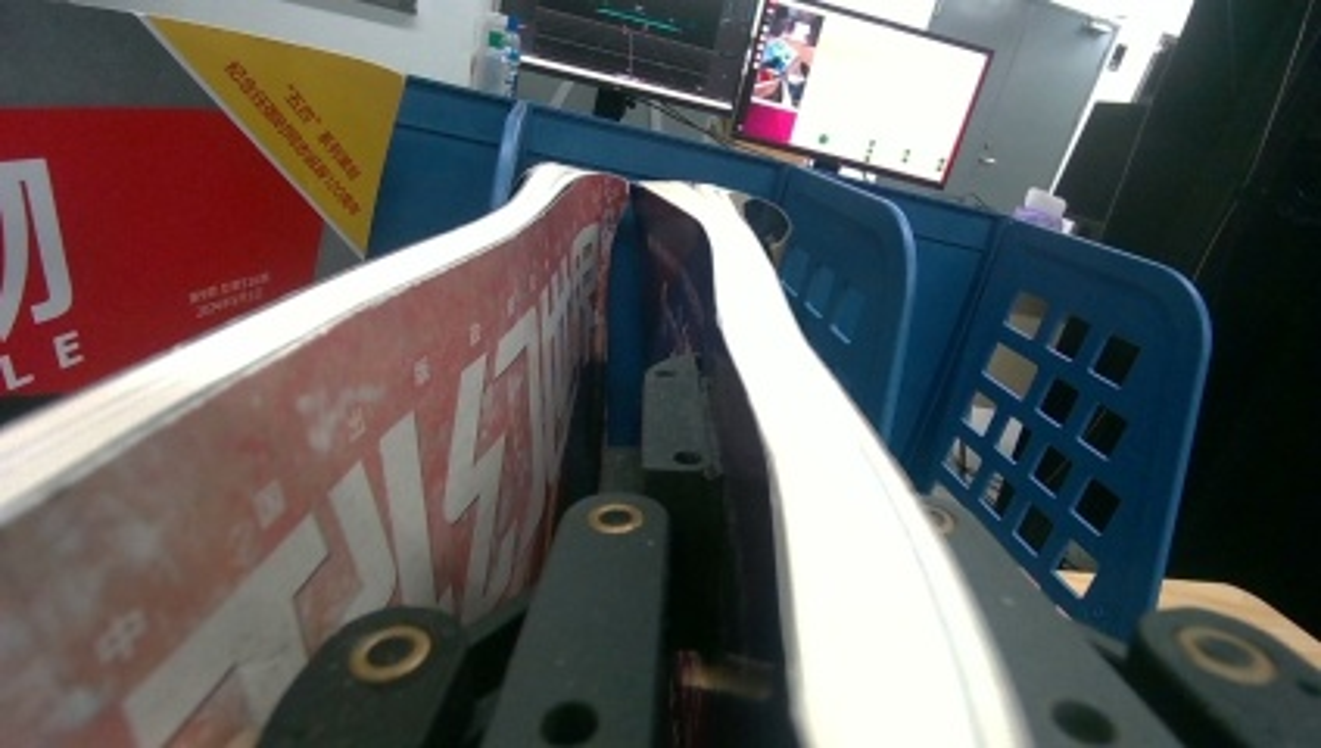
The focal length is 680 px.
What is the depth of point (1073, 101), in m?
4.80
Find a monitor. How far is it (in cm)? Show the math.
Pixel: (861, 85)
Opposite edges: (750, 62), (967, 120)
Apparent size = sqrt((967 - 750)^2 + (120 - 62)^2) = 225 px
Physical size ≈ 60.7 cm
Distance from the camera = focal length * physical size / apparent size = 680 * 60.7 / 225 = 183.4 cm
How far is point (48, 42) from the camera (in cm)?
10.4
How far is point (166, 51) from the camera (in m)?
0.12
